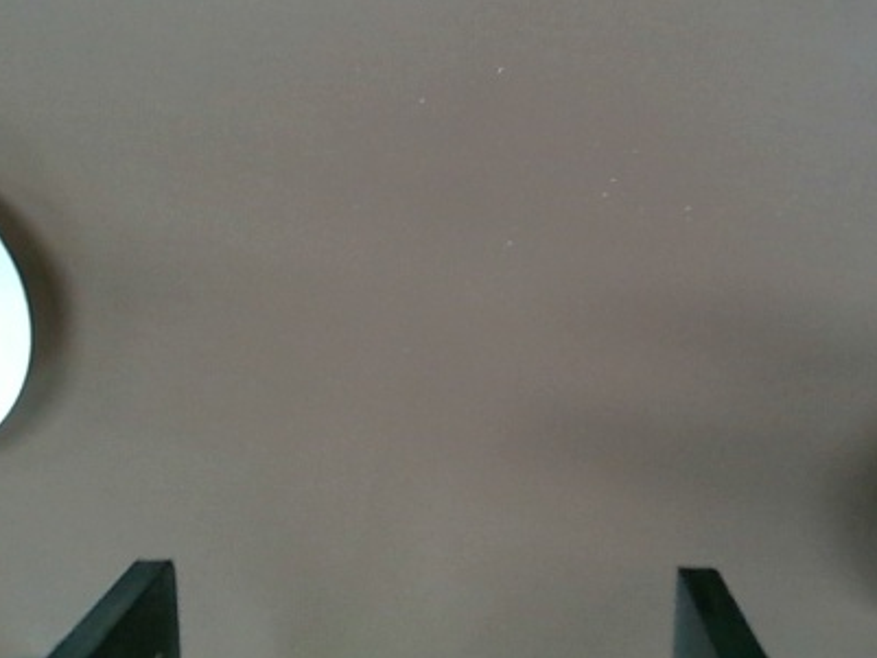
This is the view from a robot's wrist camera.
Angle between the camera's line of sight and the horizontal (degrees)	70
